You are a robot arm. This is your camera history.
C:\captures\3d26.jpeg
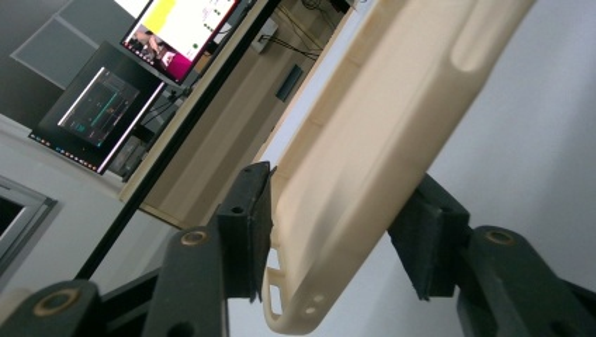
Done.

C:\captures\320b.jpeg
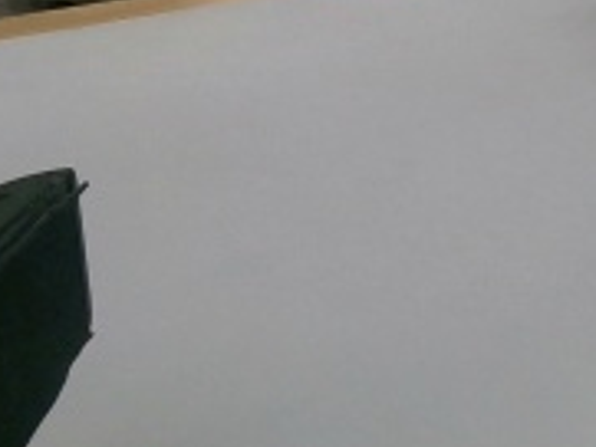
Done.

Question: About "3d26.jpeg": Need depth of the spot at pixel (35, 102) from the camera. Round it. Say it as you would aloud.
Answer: Seven feet.

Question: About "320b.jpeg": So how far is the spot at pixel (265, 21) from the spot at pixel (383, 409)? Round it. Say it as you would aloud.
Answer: One foot.

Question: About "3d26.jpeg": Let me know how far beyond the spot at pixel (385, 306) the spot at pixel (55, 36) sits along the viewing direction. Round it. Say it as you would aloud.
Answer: Six feet.

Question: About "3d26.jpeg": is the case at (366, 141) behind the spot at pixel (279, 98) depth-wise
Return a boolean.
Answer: False

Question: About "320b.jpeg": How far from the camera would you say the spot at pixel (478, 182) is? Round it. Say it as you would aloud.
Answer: One foot.

